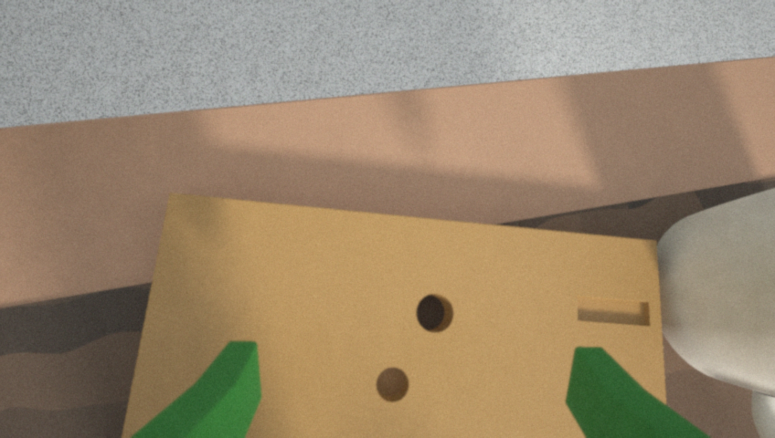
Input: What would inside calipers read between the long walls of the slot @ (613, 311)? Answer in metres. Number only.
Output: 0.01
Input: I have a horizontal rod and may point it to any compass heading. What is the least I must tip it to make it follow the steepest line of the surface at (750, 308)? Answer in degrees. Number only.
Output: 89
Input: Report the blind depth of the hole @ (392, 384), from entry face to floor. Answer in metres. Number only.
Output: 0.01
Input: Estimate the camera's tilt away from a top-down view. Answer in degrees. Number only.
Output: 13
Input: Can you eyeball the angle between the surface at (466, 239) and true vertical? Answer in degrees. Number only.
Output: 90
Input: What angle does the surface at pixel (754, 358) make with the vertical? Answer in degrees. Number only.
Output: 1
